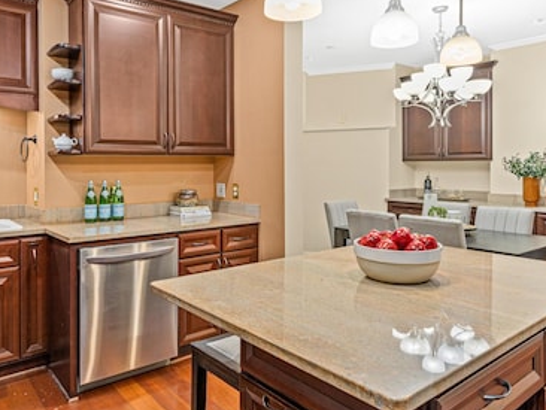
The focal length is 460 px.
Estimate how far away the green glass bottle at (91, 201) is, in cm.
319.3
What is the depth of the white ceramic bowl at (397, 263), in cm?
154.0
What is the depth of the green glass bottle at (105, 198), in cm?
325.8
